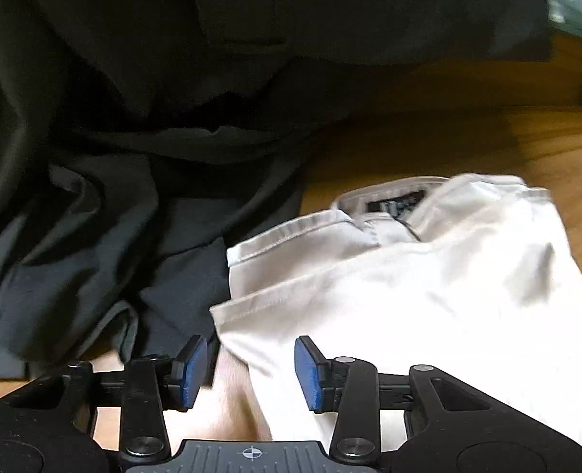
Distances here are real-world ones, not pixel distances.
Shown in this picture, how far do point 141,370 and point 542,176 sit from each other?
0.446 metres

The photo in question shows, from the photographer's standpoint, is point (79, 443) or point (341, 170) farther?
point (341, 170)

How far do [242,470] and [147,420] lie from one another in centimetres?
2.4

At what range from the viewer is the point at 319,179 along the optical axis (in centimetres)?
30.9

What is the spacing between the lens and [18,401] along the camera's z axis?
0.192 feet

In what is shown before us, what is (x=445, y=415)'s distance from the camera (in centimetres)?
6.4

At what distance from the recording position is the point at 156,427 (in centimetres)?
5.9

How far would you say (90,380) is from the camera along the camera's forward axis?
0.244ft

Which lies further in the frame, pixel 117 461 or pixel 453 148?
pixel 453 148

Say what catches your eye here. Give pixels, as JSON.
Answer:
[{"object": "wooden tabletop", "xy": [496, 137]}, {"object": "white garment", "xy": [423, 285]}]

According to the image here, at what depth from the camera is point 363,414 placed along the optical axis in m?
0.069

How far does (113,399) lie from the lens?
8.1 cm

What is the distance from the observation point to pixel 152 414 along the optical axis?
0.064 meters

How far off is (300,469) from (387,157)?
0.319 meters

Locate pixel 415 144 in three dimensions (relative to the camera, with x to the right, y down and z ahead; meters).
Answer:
(0.131, -0.096, 0.353)

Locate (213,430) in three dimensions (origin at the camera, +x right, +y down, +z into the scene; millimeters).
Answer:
(-44, 117, 192)

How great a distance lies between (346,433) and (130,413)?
0.145ft
